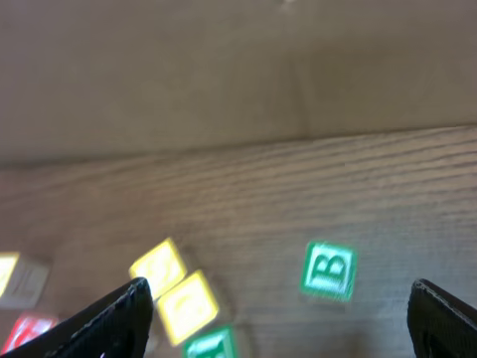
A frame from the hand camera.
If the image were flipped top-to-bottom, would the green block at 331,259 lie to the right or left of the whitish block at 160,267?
right
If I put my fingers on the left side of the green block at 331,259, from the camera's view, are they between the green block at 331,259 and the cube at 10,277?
yes
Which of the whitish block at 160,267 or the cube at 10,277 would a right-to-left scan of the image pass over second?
the cube
